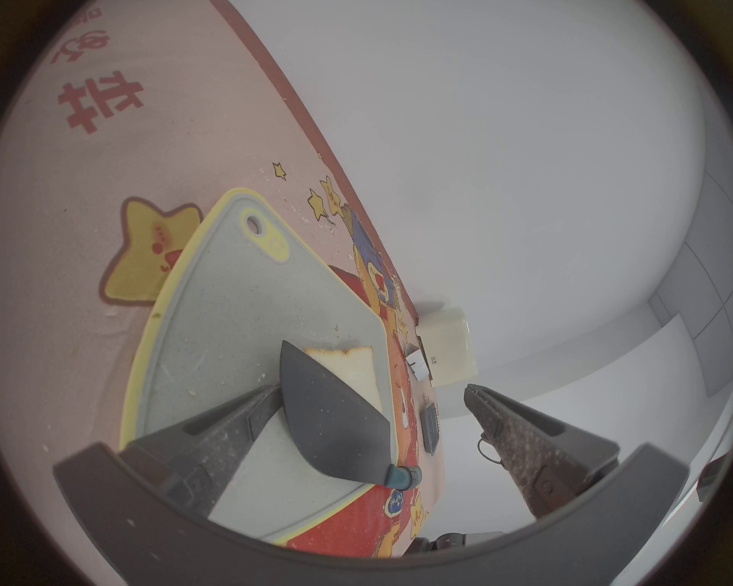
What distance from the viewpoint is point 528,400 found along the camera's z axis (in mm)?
912

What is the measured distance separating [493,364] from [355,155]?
4.758 ft

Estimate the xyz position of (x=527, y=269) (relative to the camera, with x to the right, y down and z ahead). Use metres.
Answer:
(0.555, -0.079, 0.571)

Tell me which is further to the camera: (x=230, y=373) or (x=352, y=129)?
(x=352, y=129)

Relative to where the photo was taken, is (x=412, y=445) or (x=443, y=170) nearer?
(x=412, y=445)

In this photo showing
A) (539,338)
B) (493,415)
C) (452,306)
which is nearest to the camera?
(493,415)

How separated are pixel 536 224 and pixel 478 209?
0.21m

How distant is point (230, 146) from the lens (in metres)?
0.10

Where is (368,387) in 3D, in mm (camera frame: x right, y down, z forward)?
(2, 87, 173)

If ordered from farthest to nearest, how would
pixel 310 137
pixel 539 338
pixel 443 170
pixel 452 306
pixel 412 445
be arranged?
pixel 539 338 → pixel 452 306 → pixel 443 170 → pixel 412 445 → pixel 310 137

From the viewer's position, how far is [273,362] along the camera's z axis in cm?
10.0

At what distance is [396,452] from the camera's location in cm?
20.0

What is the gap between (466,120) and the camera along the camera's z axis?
28.2 centimetres

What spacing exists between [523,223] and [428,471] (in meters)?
0.65

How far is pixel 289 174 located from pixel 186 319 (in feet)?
0.55

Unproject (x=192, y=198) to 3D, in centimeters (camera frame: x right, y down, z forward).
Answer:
(-8.8, -4.8, 7.6)

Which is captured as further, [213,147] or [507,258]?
[507,258]

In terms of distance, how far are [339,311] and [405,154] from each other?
34.3 cm

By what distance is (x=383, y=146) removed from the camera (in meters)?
0.33

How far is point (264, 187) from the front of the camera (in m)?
0.13

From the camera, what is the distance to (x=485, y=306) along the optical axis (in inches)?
28.30

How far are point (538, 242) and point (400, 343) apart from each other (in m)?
0.54

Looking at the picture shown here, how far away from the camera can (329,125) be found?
0.966ft
